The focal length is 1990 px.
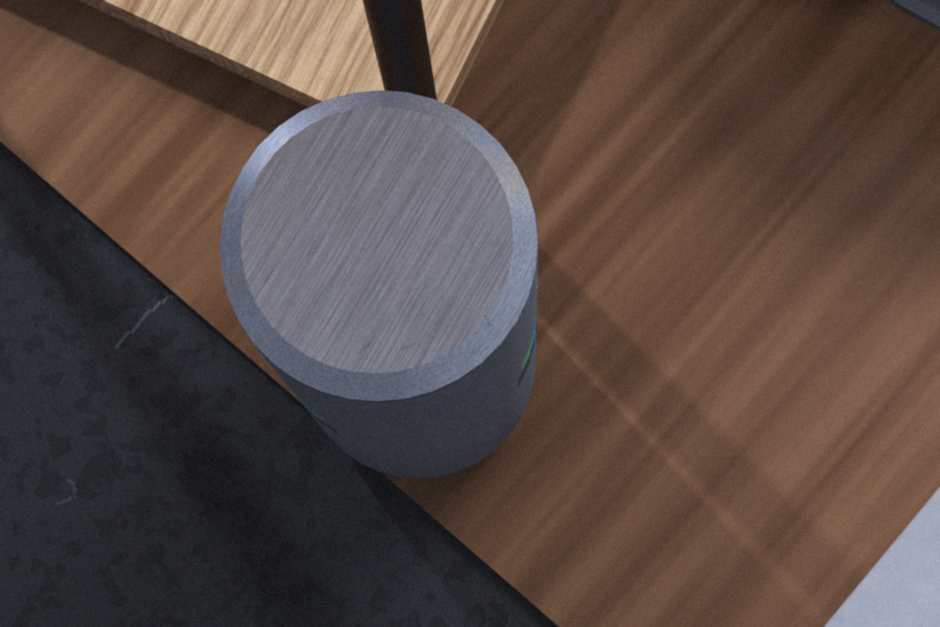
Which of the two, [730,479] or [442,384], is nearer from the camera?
[442,384]

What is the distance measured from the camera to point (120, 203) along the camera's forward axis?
1.538 ft

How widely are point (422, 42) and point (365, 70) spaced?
0.289 ft

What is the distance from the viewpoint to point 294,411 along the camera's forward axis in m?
0.460

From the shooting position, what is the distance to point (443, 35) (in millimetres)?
462

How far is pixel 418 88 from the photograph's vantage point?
0.396 meters

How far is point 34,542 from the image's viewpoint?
0.457m

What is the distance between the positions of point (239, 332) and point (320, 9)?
7.7 cm

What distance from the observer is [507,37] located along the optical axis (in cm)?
47.3

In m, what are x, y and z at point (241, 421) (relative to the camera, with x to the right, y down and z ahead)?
(-0.053, 0.025, 0.460)

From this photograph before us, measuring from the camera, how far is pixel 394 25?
356 millimetres

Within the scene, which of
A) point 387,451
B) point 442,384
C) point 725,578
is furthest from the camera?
point 725,578

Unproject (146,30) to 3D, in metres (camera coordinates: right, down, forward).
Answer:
(-0.077, -0.067, 0.475)

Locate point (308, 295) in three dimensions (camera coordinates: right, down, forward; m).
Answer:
(-0.027, -0.003, 0.326)

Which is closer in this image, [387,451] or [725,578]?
[387,451]

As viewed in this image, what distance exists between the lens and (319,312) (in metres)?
0.326

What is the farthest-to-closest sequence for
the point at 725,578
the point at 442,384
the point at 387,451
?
the point at 725,578 → the point at 387,451 → the point at 442,384

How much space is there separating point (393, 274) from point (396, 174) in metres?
0.017

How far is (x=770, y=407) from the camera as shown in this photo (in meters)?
0.455

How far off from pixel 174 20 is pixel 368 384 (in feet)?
0.553

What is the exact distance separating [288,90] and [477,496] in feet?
0.342

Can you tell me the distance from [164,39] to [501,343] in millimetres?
180

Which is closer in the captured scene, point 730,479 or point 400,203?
point 400,203
